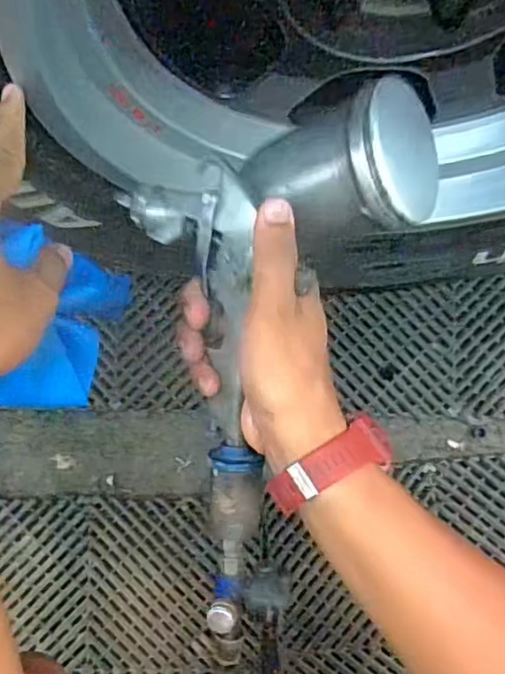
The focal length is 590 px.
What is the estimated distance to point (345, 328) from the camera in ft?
2.374

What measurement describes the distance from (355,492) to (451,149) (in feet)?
1.098

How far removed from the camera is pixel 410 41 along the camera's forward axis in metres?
0.454

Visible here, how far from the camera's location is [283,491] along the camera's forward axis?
344 millimetres

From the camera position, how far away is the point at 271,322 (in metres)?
0.332

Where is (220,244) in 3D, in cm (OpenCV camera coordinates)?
(-2.0, -5.4, 37.5)

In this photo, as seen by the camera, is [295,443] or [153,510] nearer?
[295,443]

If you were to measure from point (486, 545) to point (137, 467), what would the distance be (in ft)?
1.391

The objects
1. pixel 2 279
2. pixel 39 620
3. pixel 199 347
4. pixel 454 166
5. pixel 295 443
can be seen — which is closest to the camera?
pixel 2 279

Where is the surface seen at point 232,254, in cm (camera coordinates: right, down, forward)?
(-1.3, -4.7, 36.9)

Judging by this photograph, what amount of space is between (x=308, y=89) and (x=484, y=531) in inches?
20.32

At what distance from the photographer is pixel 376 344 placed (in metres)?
0.728

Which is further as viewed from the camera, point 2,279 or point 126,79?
point 126,79

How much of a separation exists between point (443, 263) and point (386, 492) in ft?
1.129

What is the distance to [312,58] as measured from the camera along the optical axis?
0.463m

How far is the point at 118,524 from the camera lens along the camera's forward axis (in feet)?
2.193

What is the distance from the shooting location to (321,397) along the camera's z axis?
0.337 m

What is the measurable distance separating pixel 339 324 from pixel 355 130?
0.398 metres

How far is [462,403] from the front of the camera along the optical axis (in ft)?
2.369

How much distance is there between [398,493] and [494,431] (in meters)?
0.467

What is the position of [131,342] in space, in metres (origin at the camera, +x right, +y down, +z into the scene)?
(-0.147, 0.009, 0.720)

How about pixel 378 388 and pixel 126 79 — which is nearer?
pixel 126 79

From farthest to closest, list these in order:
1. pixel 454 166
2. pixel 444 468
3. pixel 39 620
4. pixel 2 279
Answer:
1. pixel 444 468
2. pixel 39 620
3. pixel 454 166
4. pixel 2 279
